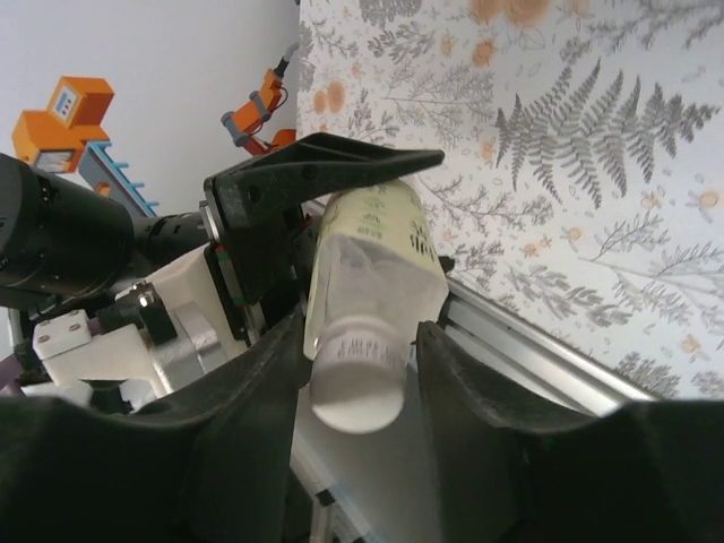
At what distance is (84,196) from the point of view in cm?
21.3

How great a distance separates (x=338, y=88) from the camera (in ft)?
1.842

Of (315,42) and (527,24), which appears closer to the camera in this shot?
(527,24)

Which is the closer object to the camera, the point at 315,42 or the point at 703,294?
the point at 703,294

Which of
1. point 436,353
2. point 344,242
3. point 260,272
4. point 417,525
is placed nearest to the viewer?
point 436,353

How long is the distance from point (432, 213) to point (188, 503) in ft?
1.389

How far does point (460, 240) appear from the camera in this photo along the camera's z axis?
1.446 feet

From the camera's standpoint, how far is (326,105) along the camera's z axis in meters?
0.590

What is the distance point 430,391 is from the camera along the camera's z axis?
5.25 inches

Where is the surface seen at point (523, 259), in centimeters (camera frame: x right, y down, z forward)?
(13.8, -0.9, 38.6)

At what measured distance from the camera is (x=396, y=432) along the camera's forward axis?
0.596 m

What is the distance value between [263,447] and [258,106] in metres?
0.671

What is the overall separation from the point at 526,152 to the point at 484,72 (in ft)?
0.267

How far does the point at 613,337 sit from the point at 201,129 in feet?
1.933

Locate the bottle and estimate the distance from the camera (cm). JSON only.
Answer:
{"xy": [376, 277], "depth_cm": 16.3}

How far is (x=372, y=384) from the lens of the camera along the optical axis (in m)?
0.133

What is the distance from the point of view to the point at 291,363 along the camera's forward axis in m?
0.140

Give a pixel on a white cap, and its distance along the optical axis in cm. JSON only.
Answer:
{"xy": [360, 388], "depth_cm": 13.3}

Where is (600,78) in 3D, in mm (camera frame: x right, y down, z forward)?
(165, -133, 308)
